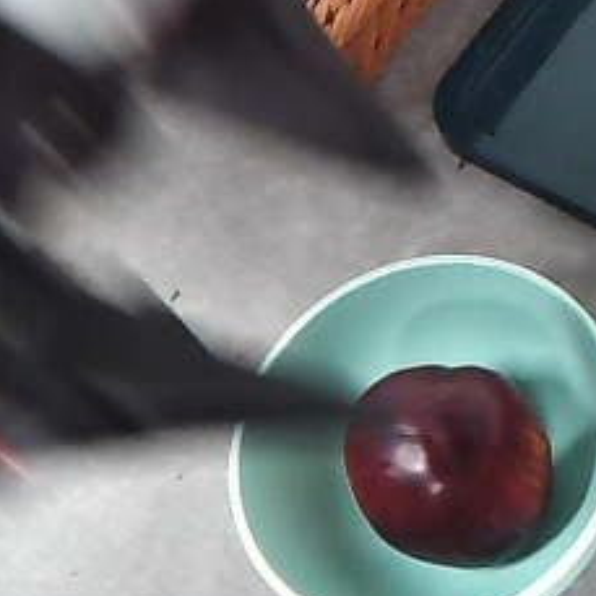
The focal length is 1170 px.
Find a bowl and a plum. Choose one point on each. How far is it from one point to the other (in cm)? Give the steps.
Bowl: at (295, 534), depth: about 36.0 cm
Plum: at (451, 461), depth: about 32.3 cm
Difference in the image plane: about 5.3 cm
Depth difference = 36.0 - 32.3 = 3.7 cm
Distance = sqrt(difference in the image plane^2 + depth difference^2) = sqrt(5.3^2 + 3.7^2) = 6.5 cm
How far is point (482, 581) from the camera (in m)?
0.36
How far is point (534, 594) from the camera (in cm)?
31.8
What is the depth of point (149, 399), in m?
0.25
